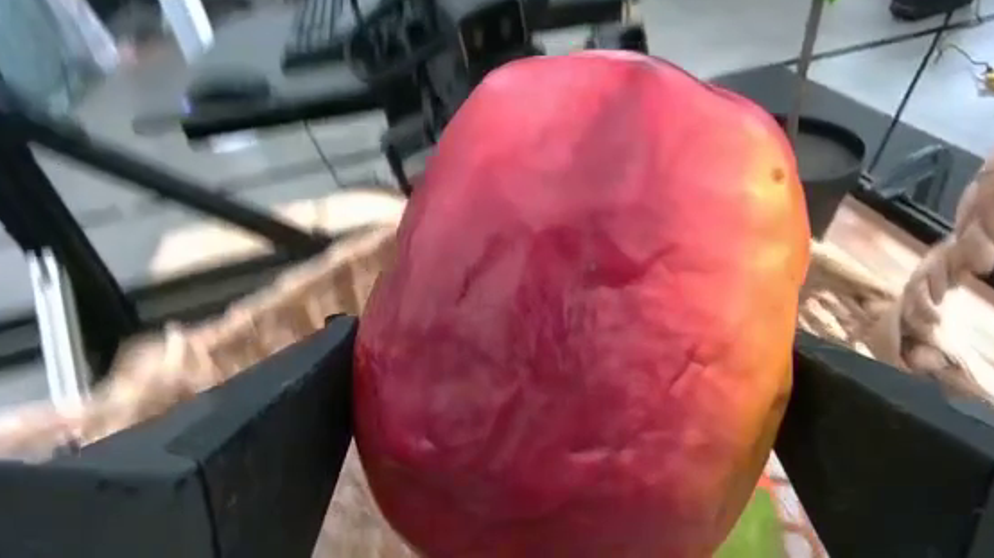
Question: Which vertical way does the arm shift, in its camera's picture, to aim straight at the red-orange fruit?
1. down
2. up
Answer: 2

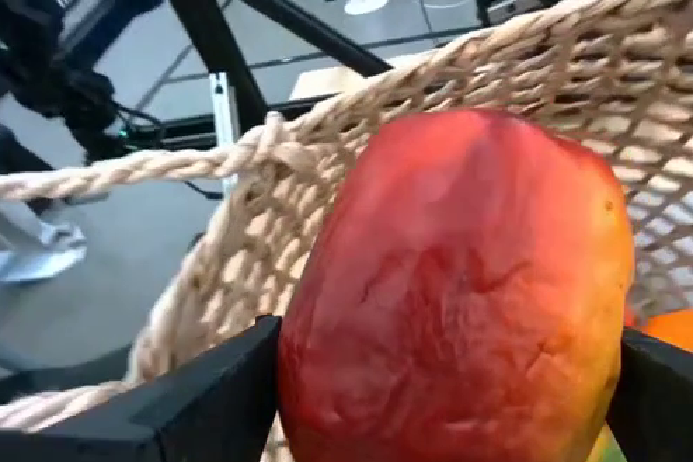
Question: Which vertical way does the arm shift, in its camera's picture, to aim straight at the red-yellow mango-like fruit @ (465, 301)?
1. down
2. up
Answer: 2

